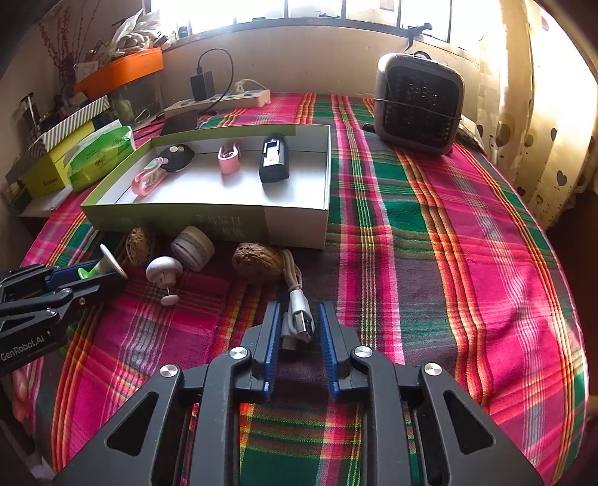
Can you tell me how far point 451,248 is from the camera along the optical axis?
0.16 meters

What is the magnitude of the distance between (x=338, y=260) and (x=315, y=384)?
0.263ft

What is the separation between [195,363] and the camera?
0.357 feet

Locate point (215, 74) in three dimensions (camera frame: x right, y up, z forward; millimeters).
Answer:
(-225, 484, 464)

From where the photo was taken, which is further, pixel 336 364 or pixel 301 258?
pixel 301 258

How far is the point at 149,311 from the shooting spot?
128 mm

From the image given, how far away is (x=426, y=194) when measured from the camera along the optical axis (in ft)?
0.65

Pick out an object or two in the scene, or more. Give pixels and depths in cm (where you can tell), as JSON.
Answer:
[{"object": "plaid cloth", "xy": [448, 261], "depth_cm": 14.9}, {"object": "white USB cable", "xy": [296, 310]}]

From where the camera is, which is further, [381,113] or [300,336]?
[381,113]

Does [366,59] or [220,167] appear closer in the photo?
[220,167]

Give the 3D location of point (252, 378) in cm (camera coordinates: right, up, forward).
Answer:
(-1.6, -4.4, 7.0)

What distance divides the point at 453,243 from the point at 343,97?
46.0 cm

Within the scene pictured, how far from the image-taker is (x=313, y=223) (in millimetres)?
139

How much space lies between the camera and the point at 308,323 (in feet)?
0.36

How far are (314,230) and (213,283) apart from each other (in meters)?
0.07

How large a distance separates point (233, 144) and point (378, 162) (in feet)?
0.57

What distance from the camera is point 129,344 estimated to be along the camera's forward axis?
0.365 feet

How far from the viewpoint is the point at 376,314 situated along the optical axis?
0.13 m
